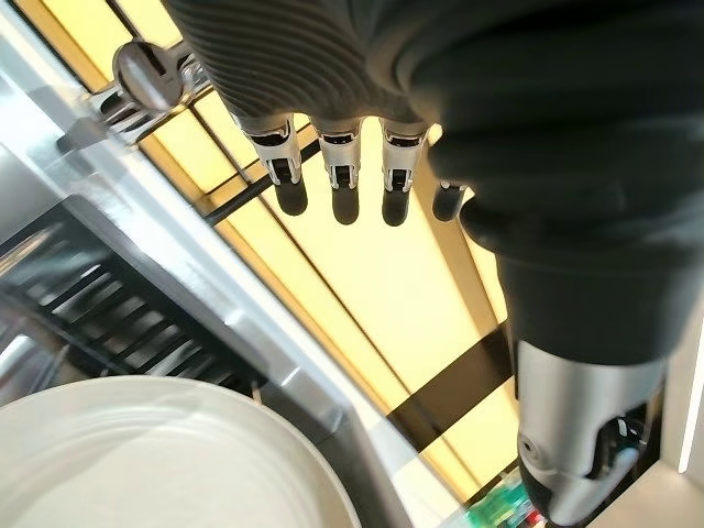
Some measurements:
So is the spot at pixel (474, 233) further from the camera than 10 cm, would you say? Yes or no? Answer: no
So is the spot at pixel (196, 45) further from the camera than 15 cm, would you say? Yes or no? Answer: no
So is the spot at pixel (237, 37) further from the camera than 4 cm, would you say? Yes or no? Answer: yes
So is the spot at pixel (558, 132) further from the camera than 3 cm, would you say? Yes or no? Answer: yes
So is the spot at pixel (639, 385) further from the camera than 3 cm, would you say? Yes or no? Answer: yes
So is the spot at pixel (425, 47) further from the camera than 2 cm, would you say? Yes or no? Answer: yes
